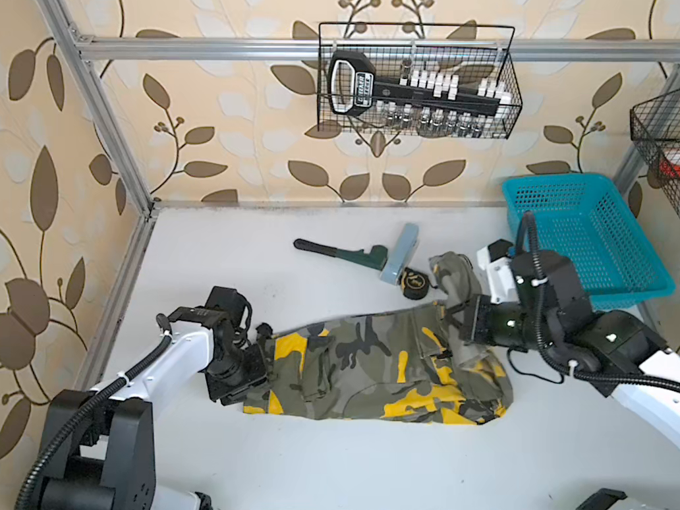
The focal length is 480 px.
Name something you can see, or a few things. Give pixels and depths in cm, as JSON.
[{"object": "black socket set holder", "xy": [354, 87], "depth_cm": 86.6}, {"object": "red capped item", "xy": [677, 163], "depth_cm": 82.2}]
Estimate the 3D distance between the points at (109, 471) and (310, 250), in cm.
73.4
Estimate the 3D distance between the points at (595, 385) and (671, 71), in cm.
79.2
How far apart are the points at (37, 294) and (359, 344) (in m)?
0.592
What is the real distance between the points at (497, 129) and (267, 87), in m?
0.475
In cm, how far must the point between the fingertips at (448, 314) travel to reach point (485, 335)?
10.3
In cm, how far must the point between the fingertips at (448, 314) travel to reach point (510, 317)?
13.8
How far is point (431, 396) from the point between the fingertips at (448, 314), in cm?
20.7
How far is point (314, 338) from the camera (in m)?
0.943
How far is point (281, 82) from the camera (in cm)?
100.5
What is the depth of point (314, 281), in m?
1.130
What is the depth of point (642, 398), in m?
0.479
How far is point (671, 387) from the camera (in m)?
0.457
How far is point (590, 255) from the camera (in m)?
1.129
